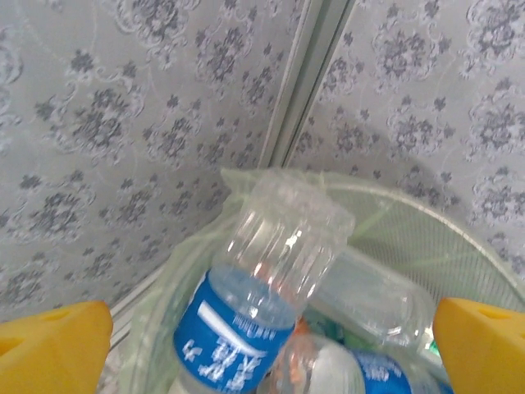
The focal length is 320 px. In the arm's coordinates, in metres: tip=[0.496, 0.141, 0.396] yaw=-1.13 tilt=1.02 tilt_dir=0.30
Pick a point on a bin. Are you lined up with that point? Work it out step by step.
Bin: pixel (459, 238)
Where the gripper would land if lowered vertically: (233, 352)
Offset right in the picture ≈ 0.163 m
Offset up in the picture ≈ 0.081 m
Picture right, in the arm's axes = (cos(yaw), sin(yaw)) = (cos(-1.13), sin(-1.13)) = (0.427, -0.904)
Picture up, in the arm's axes = (-sin(yaw), cos(yaw)) = (0.904, 0.427)
Move = offset right × picture right + offset up × picture up = 0.163 × (0.427, -0.904) + 0.081 × (0.904, 0.427) = (0.143, -0.113) m
Goal = tip + move = (0.496, 0.141) + (0.143, -0.113) = (0.639, 0.028) m
Length of the move = √(0.143² + (-0.113)²) = 0.182 m
Lined up (within 0.02 m)? 0.182 ≥ 0.02, so no
